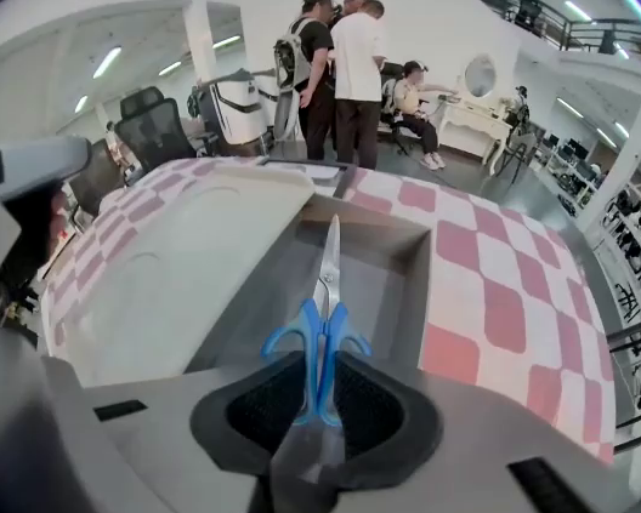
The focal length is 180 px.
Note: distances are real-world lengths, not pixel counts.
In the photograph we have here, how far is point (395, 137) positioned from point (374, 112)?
134.9 cm

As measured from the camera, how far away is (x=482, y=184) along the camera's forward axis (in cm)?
174.5

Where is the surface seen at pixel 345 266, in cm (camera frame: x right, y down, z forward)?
(2.7, 1.0, 19.4)

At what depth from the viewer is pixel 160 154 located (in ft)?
3.600

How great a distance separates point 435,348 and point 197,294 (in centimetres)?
19.8

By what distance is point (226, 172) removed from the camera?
0.196 metres

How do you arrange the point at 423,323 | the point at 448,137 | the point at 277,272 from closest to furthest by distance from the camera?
1. the point at 423,323
2. the point at 277,272
3. the point at 448,137

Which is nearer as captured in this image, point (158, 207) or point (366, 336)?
point (366, 336)

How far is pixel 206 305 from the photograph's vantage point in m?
0.104

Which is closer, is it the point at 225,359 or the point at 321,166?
the point at 225,359

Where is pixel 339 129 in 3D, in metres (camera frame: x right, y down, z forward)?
(0.164, -1.108, 1.416)

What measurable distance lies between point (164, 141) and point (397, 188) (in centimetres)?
178.4

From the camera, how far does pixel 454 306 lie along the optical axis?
16.4cm

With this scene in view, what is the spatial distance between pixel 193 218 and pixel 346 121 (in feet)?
5.373

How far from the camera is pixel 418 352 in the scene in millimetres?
95

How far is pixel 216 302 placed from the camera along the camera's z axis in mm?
105

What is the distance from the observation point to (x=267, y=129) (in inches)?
92.28
